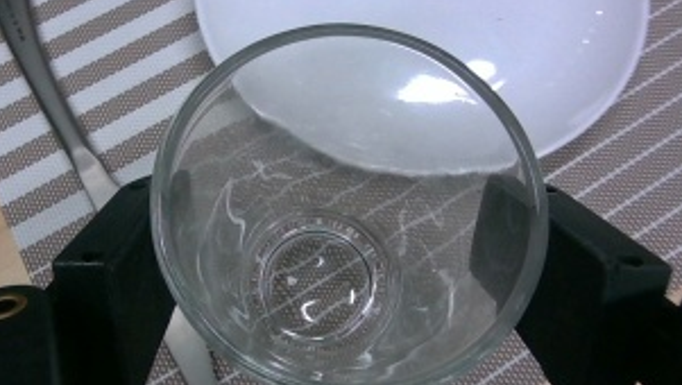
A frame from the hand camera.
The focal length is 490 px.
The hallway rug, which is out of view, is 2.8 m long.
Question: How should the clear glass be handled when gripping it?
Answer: Hold it gently but securely, since squeezing too hard could crack it.

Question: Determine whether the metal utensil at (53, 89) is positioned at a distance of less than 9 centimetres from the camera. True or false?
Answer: False.

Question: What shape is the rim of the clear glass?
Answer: Round

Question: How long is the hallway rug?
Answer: 2.8 m

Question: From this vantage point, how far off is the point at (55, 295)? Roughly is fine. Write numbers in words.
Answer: Seven centimetres.

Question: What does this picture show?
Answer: A clear glass is held between black gripper fingers above a striped placemat, with a white plate and a metal utensil nearby.

